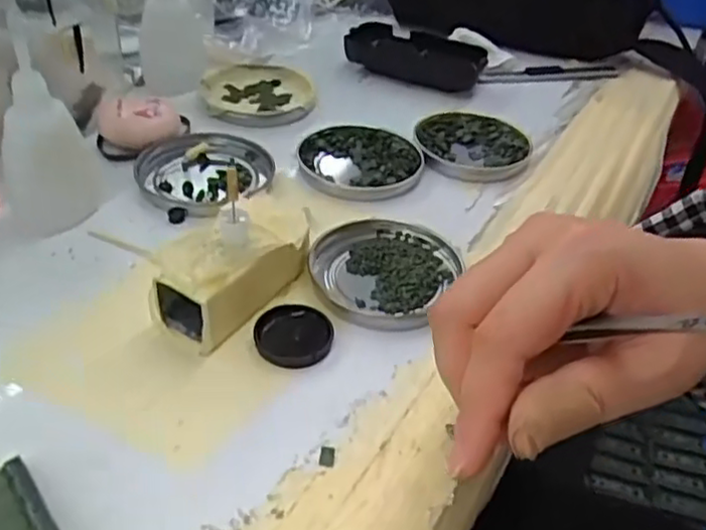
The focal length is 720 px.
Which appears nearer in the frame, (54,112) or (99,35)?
(54,112)

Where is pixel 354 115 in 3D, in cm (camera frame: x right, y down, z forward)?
(0.1, -12.2, 58.3)

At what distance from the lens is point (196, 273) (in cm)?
31.7

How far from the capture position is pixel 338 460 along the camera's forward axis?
286mm

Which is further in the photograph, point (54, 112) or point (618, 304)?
point (54, 112)

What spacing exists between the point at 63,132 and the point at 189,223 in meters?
0.078

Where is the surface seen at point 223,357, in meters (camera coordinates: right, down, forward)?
(-0.058, 0.042, 0.325)

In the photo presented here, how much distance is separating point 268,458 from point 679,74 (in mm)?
519

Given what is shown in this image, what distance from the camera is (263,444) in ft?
0.948

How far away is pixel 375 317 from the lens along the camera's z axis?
0.344 meters

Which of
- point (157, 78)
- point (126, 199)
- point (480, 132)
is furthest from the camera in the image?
point (157, 78)

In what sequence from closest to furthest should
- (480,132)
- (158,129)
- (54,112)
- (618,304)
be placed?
1. (618,304)
2. (54,112)
3. (158,129)
4. (480,132)

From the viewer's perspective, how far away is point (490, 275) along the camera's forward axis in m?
0.232

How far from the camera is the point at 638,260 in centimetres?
22.7

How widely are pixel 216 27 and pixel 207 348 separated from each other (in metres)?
0.382

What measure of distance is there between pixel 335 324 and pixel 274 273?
0.127ft

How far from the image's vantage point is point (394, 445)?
0.293 meters

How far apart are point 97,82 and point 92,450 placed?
10.44 inches

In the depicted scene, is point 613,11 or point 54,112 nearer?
point 54,112

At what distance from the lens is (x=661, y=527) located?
0.472 m

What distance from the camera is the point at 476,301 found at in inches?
8.94

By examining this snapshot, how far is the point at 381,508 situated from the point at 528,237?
115 mm

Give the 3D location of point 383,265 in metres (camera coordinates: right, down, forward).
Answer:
(0.016, 0.000, 0.375)
